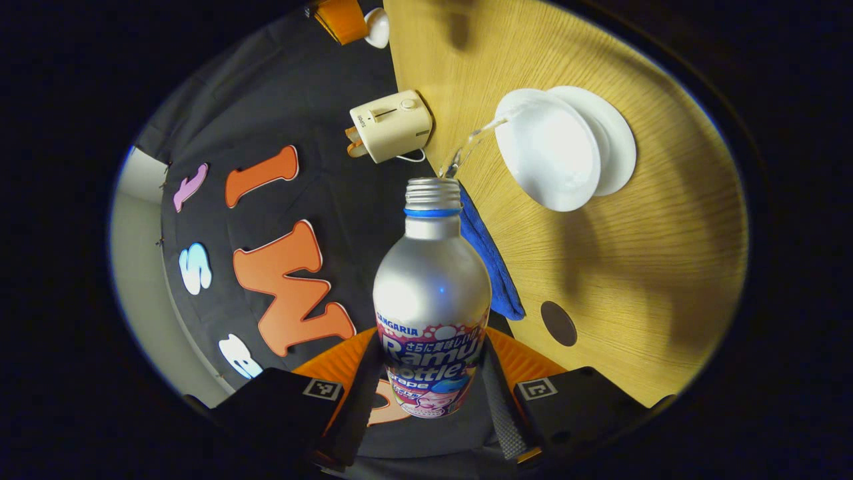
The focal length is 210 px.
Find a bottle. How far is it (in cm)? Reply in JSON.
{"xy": [430, 285], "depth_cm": 8.5}
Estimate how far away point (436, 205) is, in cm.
8.9
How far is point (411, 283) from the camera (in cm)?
8.7
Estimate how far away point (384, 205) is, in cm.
58.0
